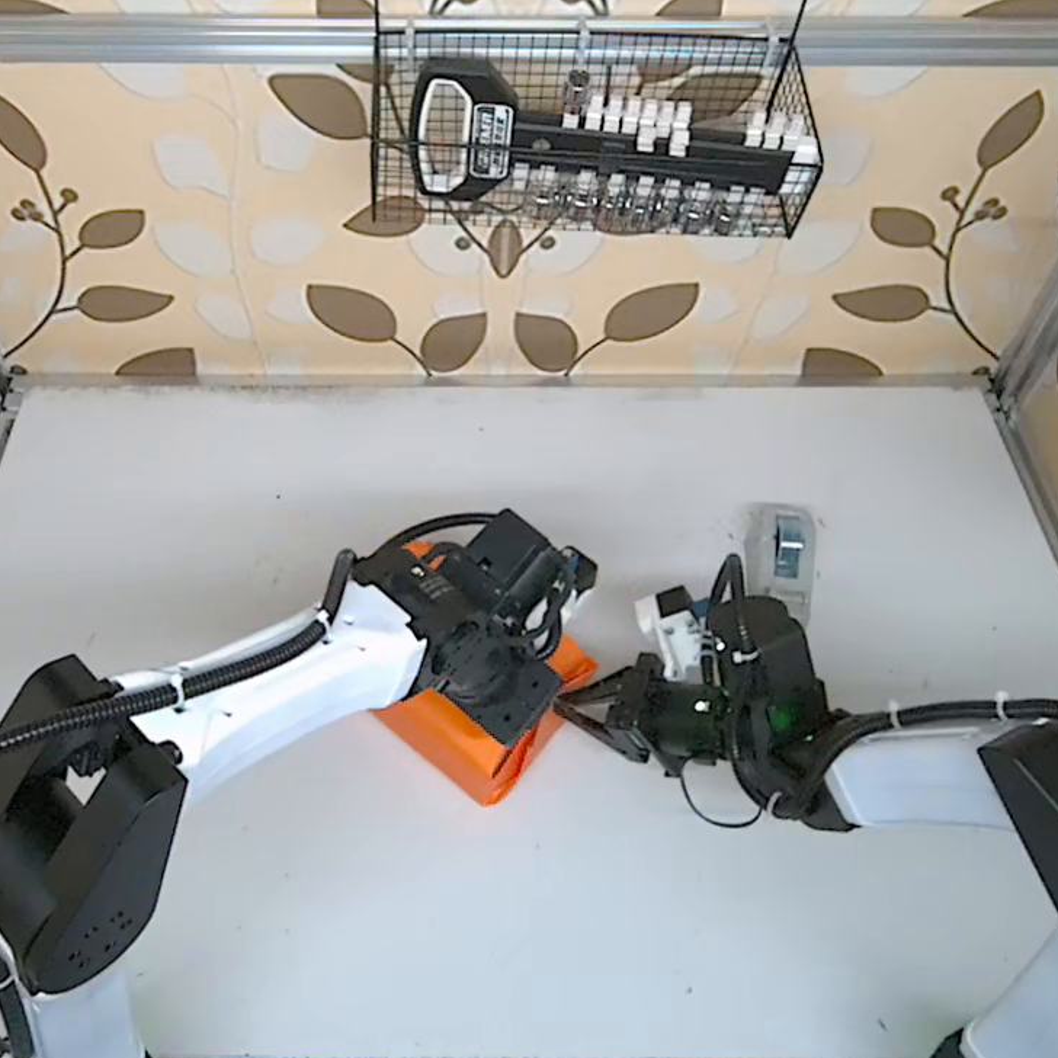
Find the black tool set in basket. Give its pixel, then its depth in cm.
(467, 138), 86.1 cm
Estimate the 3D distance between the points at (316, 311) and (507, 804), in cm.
57.7
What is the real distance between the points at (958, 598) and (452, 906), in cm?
57.0
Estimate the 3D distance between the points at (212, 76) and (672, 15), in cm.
41.3
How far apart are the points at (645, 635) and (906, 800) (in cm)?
28.7
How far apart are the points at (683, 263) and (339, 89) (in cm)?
40.5
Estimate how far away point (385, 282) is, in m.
1.155
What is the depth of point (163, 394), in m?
1.222
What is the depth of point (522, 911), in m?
0.921
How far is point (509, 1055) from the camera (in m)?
0.796
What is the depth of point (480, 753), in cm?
86.2
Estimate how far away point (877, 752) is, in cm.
64.5
